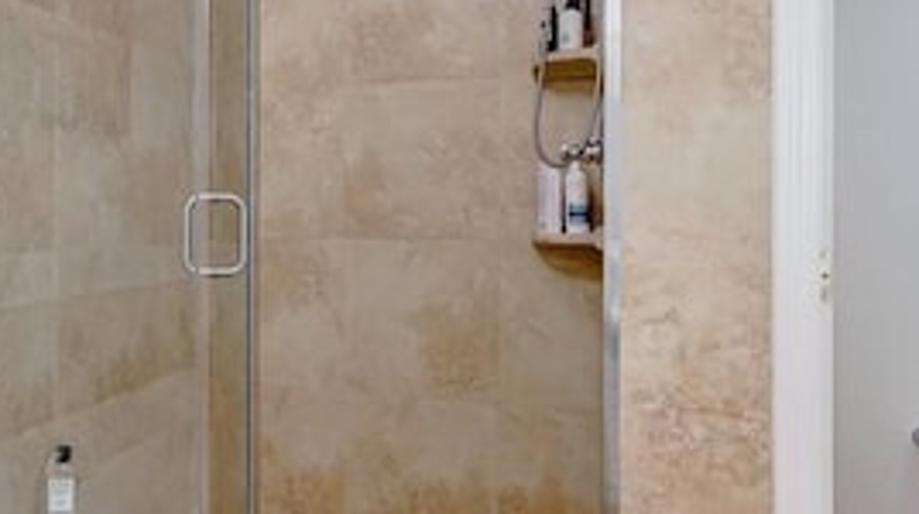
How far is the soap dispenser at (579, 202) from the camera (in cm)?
233.8
